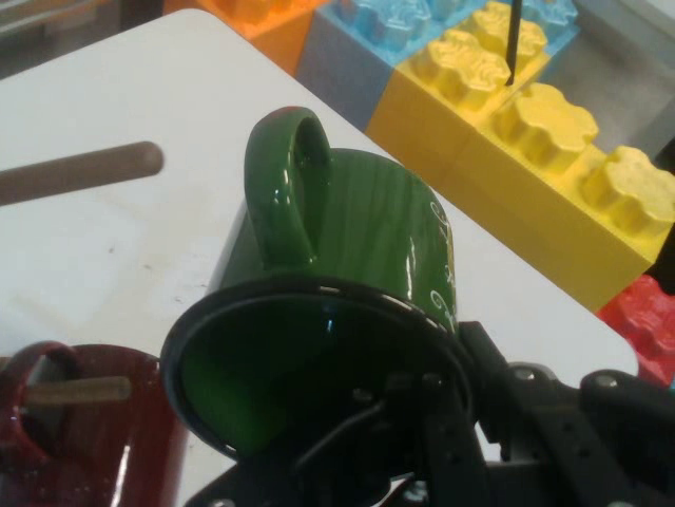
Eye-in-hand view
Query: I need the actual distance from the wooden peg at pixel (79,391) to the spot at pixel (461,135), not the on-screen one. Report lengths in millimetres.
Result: Close to 783 millimetres.
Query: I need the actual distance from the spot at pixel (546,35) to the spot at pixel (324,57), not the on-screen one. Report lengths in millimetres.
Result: Close to 428 millimetres.
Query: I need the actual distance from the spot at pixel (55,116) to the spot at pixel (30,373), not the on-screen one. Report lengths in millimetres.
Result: Close to 350 millimetres.
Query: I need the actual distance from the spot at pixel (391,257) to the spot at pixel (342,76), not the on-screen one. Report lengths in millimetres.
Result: Close to 888 millimetres.
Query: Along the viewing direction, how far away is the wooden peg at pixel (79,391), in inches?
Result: The depth is 10.0 inches.
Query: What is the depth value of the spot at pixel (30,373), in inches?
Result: Looks like 10.9 inches.
